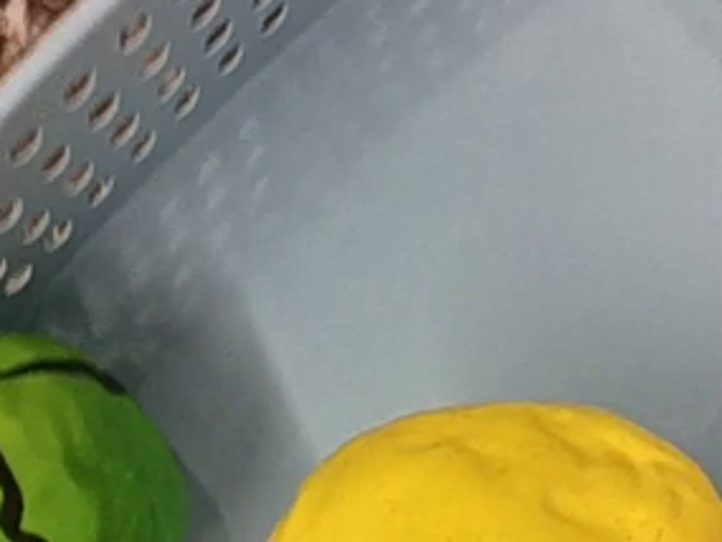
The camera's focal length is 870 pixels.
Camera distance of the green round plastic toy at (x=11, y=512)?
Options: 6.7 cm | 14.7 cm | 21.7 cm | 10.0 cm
14.7 cm
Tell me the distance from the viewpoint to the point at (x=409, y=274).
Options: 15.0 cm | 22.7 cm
22.7 cm
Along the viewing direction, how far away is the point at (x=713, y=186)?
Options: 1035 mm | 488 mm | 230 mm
230 mm
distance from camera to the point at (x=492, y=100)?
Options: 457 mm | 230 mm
230 mm
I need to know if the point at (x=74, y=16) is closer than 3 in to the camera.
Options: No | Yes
No
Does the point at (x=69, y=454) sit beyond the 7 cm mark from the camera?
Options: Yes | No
Yes
